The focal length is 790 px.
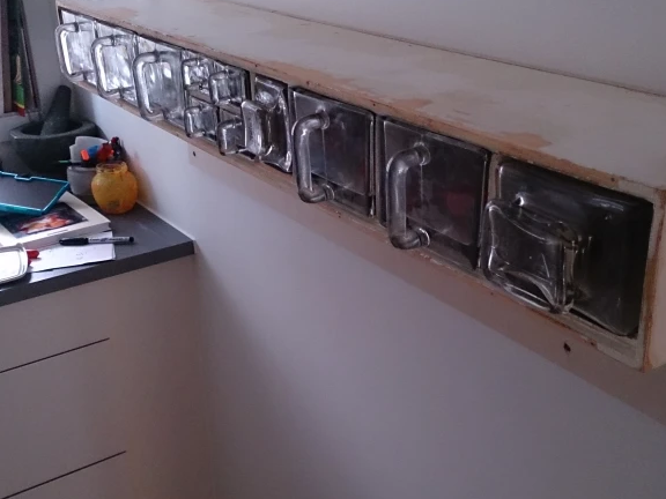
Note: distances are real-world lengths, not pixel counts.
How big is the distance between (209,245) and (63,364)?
1.32ft

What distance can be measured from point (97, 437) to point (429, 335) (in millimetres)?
1007

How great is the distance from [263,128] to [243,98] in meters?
0.06

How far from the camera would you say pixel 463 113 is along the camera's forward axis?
670mm

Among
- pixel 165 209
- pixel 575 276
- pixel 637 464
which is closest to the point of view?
pixel 575 276

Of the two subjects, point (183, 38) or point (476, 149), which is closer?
point (476, 149)

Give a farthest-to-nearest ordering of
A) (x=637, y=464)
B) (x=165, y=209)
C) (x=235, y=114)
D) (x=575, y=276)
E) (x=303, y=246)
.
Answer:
(x=165, y=209)
(x=303, y=246)
(x=235, y=114)
(x=637, y=464)
(x=575, y=276)

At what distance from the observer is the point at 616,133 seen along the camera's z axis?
0.60 metres

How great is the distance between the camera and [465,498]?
1.09 meters

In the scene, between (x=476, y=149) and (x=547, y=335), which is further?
(x=547, y=335)

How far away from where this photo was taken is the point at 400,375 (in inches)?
45.7

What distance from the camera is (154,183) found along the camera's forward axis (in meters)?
1.83

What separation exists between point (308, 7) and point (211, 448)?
1.17 m

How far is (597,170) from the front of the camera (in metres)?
0.53

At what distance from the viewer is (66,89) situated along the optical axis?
2.14m

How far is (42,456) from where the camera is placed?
1.71 m

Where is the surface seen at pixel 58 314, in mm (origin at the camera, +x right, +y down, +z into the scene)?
(-568, 135, 1658)

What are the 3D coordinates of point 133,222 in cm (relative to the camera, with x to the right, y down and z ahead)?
(-46, -6, 184)

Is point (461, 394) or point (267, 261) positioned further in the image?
point (267, 261)

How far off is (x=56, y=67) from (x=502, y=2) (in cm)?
159

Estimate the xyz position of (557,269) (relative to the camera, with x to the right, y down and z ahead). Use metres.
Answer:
(0.17, 0.01, 0.58)

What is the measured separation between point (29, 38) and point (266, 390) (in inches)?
45.8

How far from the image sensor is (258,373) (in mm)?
1590
